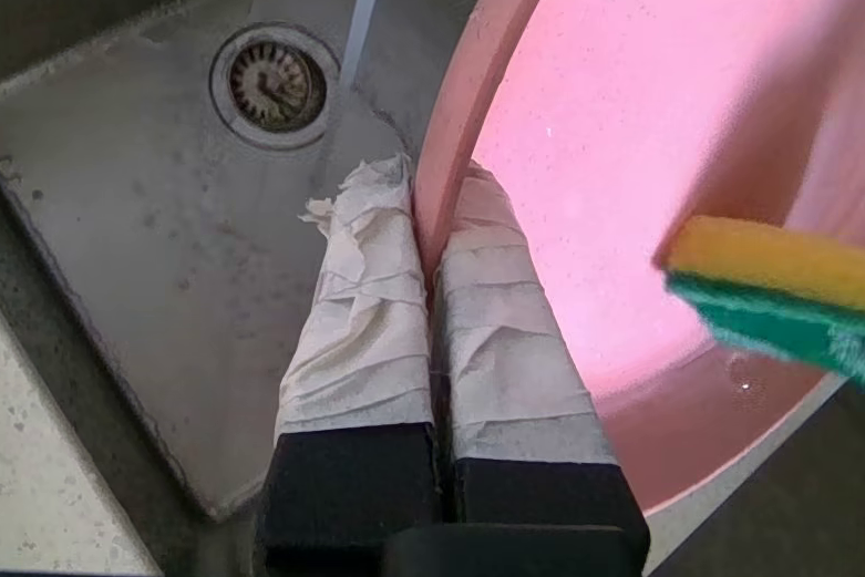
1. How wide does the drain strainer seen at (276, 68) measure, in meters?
Something like 0.097 m.
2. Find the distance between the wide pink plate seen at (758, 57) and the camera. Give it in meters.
It's about 0.164 m away.
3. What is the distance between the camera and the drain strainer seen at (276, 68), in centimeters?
Roughly 61.1 cm.
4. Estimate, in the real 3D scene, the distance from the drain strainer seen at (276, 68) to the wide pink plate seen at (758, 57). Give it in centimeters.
About 47.9 cm apart.
